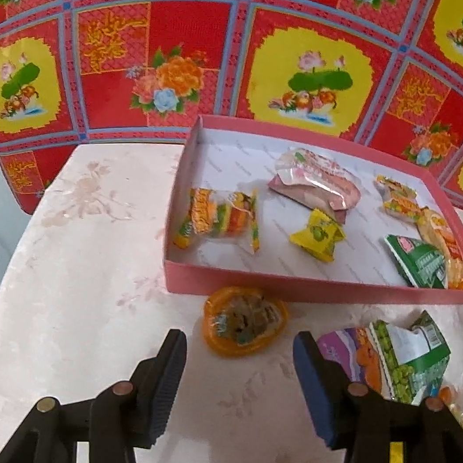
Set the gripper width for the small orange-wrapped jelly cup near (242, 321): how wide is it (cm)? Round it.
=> 5
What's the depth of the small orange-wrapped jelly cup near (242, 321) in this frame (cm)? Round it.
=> 14
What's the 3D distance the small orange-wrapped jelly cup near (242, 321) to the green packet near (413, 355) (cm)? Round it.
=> 10
